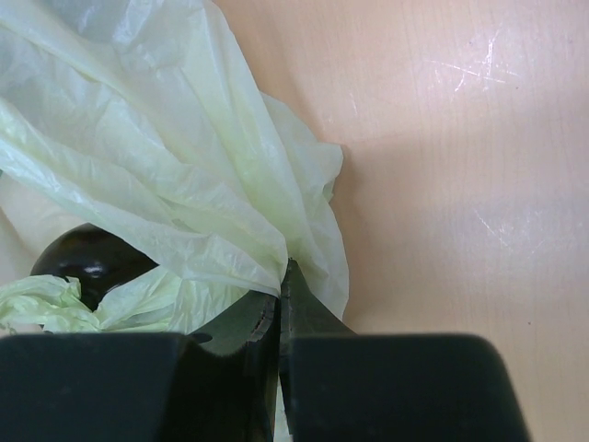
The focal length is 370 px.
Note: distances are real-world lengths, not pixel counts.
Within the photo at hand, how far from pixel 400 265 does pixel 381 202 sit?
0.096 feet

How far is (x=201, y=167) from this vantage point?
146 millimetres

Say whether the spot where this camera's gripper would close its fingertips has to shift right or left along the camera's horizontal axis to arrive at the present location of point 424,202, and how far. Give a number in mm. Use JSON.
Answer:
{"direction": "right", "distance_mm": 58}

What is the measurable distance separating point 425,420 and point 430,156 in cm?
13.1

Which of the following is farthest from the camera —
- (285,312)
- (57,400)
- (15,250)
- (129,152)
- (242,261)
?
(15,250)

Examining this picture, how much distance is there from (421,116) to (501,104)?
0.092 feet

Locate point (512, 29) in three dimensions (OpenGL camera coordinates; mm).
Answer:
(76, 68, -127)

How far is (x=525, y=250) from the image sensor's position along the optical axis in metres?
0.143

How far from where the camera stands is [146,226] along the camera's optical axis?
0.129 m

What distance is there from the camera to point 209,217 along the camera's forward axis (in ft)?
0.459

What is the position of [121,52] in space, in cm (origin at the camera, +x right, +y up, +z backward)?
(-7.6, 7.5, -15.8)

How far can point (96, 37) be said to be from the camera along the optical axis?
0.159 m

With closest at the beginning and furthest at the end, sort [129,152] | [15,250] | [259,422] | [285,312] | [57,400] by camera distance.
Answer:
[57,400]
[259,422]
[285,312]
[129,152]
[15,250]

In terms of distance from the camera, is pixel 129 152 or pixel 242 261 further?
pixel 129 152

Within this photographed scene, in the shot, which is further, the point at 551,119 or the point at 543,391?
the point at 543,391

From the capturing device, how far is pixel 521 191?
0.453 feet

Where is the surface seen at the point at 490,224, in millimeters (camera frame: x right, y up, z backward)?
(77, 0, -144)

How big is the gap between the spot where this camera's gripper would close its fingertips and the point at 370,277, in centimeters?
4.2

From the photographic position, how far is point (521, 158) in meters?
0.135

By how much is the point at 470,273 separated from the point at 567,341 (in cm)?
4.6

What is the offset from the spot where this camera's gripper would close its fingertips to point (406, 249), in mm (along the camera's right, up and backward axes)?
(53, 8, -8)

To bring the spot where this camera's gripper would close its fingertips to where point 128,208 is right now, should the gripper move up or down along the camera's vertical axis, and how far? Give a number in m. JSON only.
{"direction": "up", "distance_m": 0.025}

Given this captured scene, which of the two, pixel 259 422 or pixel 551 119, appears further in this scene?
pixel 551 119

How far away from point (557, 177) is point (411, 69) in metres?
0.067

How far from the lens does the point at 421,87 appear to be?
140 mm

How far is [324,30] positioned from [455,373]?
0.480 ft

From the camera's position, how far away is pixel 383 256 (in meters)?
0.160
